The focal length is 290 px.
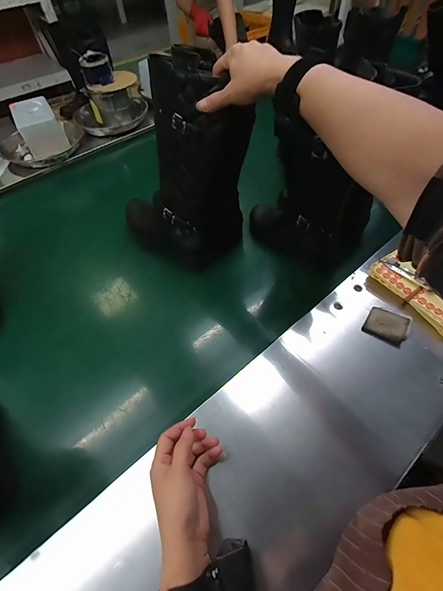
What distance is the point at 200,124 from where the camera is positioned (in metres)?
0.439

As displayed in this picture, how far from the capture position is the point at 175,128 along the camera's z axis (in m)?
0.455

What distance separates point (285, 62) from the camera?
31.5 centimetres

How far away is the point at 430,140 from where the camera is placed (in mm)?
244

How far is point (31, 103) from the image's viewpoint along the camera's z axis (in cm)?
81.5

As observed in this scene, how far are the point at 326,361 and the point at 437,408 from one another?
0.252 meters

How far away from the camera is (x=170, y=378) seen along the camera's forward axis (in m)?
0.914

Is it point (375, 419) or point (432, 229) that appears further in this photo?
point (375, 419)

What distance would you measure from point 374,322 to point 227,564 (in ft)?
1.304

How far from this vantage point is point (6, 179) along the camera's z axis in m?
0.876

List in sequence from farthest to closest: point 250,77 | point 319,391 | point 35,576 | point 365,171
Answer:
point 319,391 > point 35,576 > point 250,77 > point 365,171

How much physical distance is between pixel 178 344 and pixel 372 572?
758mm

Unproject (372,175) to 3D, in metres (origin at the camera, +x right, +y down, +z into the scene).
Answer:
(0.143, -0.113, 0.278)

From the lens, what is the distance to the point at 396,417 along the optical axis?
2.287ft

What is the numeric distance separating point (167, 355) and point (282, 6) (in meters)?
1.379

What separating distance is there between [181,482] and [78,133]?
3.483 feet

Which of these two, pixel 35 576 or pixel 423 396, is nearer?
pixel 35 576

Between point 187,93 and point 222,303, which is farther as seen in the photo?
point 222,303

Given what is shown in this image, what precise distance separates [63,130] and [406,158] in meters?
1.023

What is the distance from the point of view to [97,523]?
26.15 inches

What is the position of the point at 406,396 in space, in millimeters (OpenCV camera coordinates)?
(436, 238, 692)

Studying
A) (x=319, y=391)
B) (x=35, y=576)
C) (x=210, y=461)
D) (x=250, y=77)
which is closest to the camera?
(x=250, y=77)

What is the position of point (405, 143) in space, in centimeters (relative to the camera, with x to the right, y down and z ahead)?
(16.0, -13.2, 25.5)
